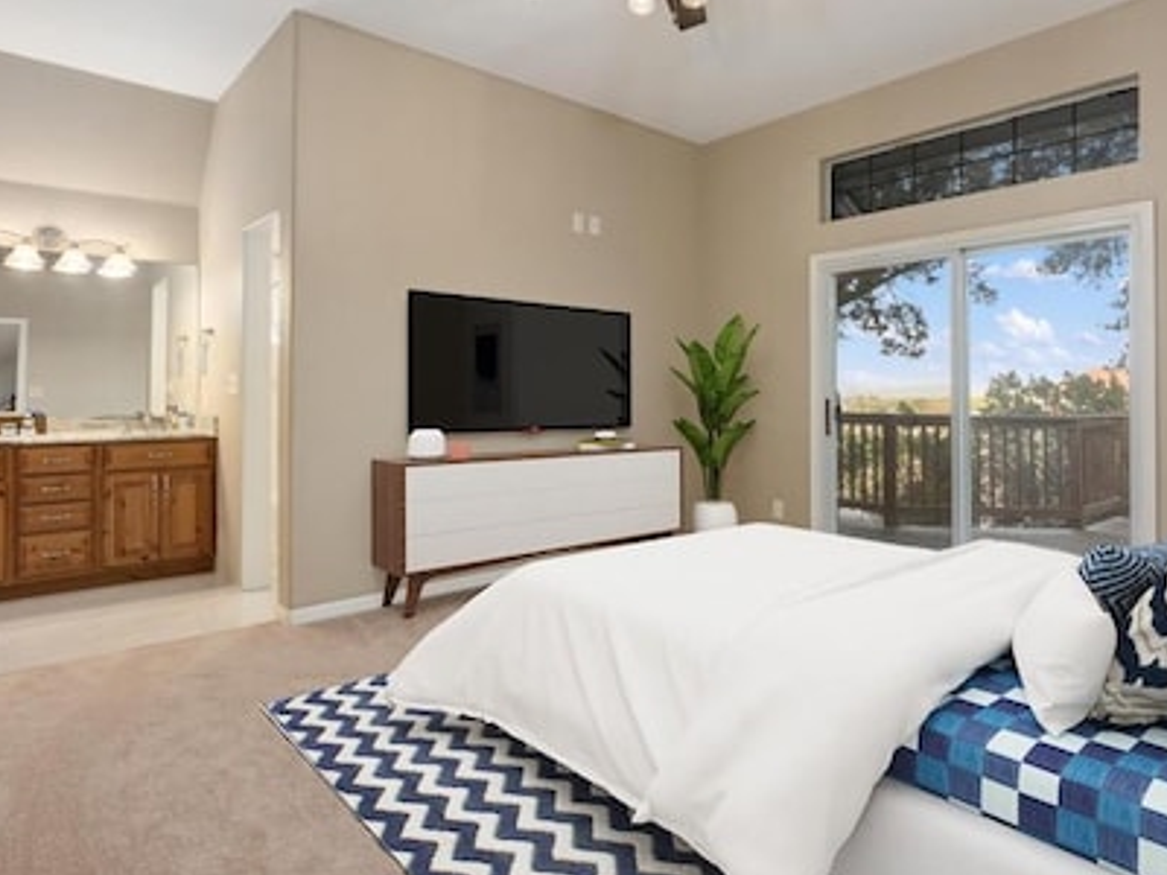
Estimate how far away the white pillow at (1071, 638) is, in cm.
147.5
